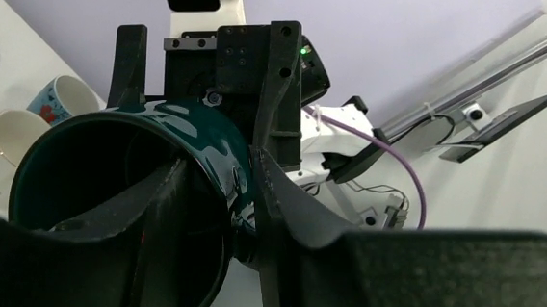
Taken left-right from the claw, the blue mug near [58, 102] is located 23.8 cm to the left.
For the fingertips to be even with the blue mug near [58, 102], the arm must advance 24.4 cm.
